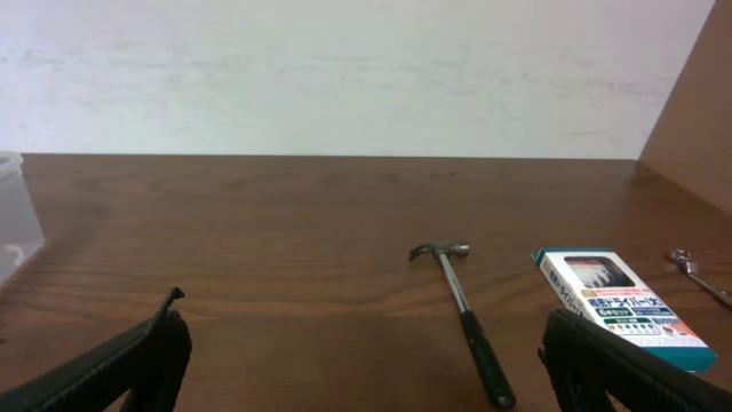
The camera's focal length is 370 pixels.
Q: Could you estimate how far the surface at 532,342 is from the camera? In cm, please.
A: Maybe 31 centimeters.
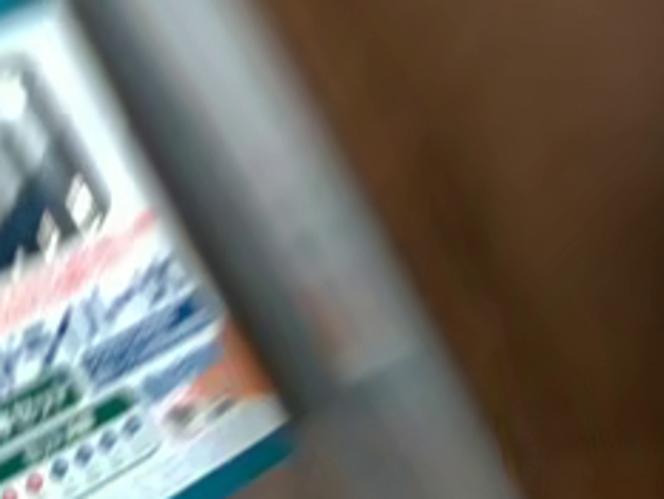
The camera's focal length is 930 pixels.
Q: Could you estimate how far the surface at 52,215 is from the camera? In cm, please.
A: Maybe 20 centimeters.
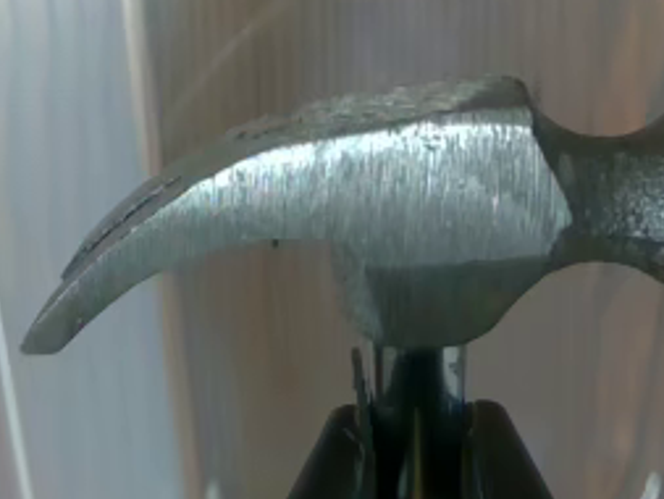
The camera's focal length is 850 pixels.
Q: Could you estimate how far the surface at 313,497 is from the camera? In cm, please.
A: Maybe 7 centimeters.
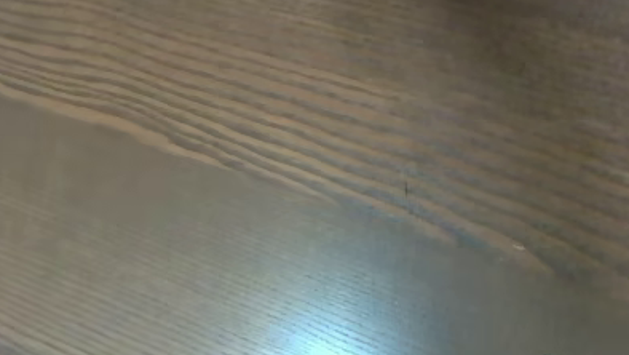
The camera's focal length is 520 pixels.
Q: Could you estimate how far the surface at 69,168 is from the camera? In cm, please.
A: Maybe 37 centimeters.
